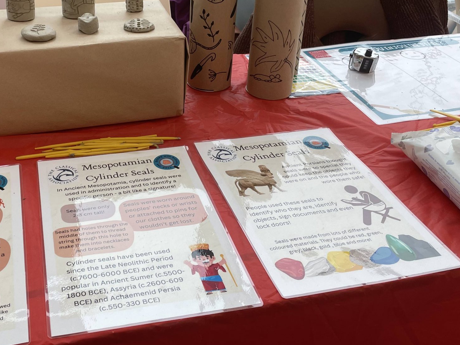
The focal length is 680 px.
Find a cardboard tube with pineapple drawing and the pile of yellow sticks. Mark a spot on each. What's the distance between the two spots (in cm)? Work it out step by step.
Cardboard tube with pineapple drawing: at (277, 25), depth ≈ 96.5 cm
Pile of yellow sticks: at (97, 146), depth ≈ 89.1 cm
Difference in the image plane ≈ 29.8 cm
Depth difference = 96.5 − 89.1 = 7.4 cm
Total distance = √(difference in the image plane² + depth difference²) = √(29.8² + 7.4²) = 30.7 cm
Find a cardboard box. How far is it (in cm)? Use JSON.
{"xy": [81, 71], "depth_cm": 88.9}
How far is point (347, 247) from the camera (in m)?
0.749
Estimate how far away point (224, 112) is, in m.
0.978
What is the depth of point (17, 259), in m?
0.724
